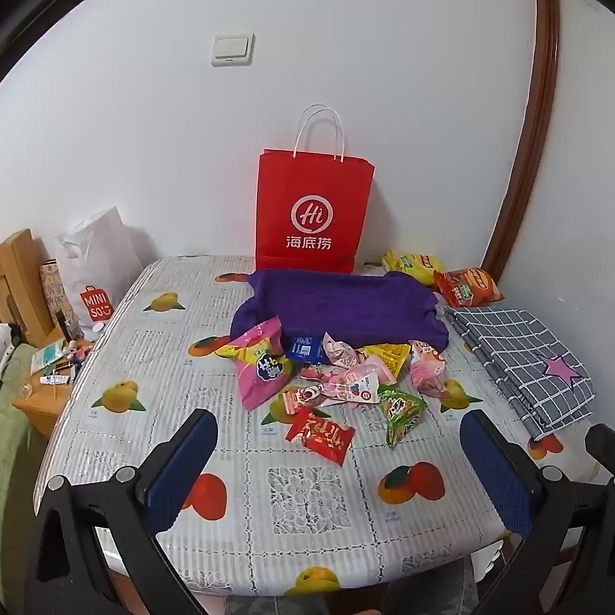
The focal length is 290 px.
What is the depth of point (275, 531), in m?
0.230
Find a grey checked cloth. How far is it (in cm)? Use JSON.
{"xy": [540, 376], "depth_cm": 43.6}
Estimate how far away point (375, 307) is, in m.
0.589
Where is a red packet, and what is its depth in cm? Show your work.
Location: (321, 436)
Opposite edges: (294, 421), (347, 447)
Size in the image = √((347 − 294)² + (447 − 421)²) = 59 px
Actual size ≈ 6.9 cm
Depth = focal length × actual size ÷ size in the image = 290 × 6.9 ÷ 59 = 33.9 cm
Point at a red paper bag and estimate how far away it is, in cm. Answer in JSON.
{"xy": [311, 197], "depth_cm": 53.5}
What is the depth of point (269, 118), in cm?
50.3
